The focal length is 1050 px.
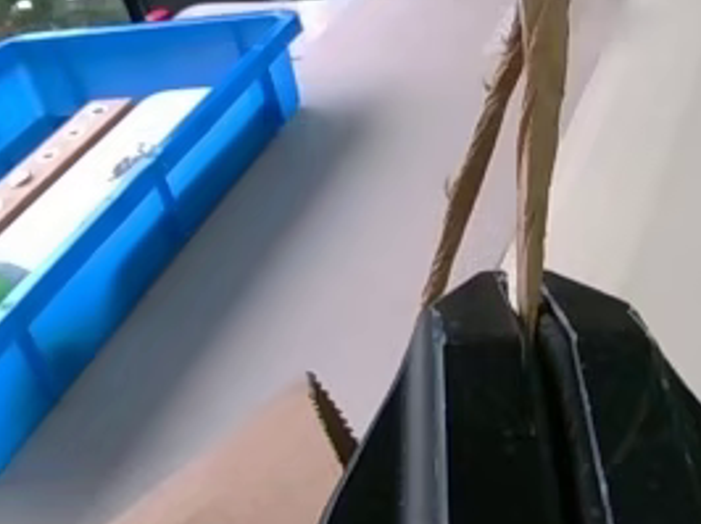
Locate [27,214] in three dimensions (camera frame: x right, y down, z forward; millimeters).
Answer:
(-164, -24, 549)

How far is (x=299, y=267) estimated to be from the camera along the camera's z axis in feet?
1.648

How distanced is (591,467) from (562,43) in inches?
1.53

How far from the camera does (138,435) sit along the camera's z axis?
0.430 metres

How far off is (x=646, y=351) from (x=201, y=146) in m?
0.492

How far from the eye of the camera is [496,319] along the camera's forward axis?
80 millimetres

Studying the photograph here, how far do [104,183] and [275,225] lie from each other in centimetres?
9.5

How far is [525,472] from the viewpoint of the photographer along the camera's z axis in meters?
0.065

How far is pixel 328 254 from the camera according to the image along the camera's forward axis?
0.505 metres

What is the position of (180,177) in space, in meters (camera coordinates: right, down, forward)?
(-0.085, -0.043, 0.536)

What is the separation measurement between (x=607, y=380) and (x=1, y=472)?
0.402 metres

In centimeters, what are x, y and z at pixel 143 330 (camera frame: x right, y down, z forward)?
(-9.4, 3.2, 49.1)

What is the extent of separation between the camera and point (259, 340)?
46.0 centimetres

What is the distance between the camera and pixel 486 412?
70mm

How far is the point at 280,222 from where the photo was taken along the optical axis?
54.1 centimetres

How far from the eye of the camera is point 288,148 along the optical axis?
60.7 cm
